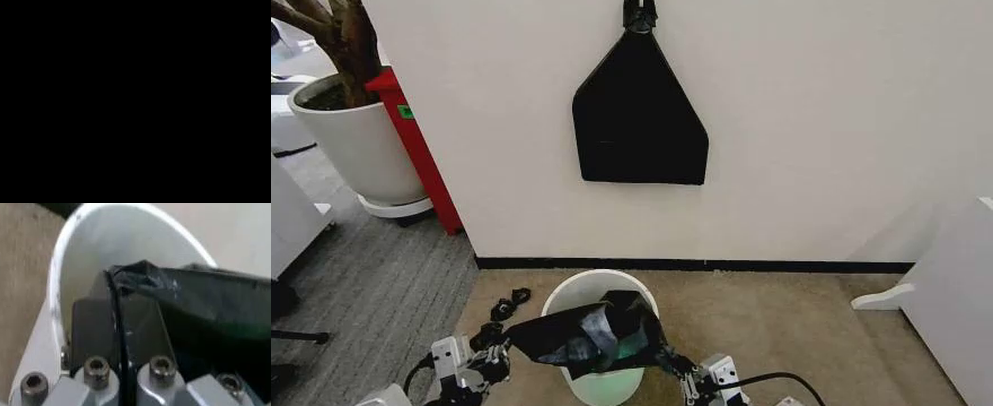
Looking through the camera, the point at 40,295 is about 56.3 cm away.
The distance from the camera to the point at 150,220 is 39.6 cm.
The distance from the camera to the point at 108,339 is 10.5 cm.
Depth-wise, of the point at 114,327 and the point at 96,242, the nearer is the point at 114,327.
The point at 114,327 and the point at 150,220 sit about 30.0 cm from each other.
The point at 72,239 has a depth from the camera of 31.4 cm.
